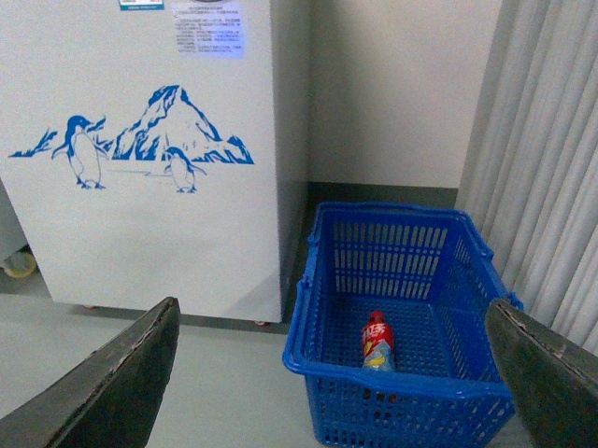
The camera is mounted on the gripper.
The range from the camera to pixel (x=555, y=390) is 76 millimeters.
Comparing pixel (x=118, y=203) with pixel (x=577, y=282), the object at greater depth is pixel (x=118, y=203).
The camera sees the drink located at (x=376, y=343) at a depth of 708 millimeters.
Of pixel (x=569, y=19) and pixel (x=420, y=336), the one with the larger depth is pixel (x=420, y=336).
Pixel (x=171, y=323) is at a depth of 92 millimeters.
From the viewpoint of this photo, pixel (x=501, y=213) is 827 millimeters away.
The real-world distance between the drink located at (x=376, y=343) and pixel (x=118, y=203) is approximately 534 millimeters.
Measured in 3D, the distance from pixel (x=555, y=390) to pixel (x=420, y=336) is 757 millimeters.
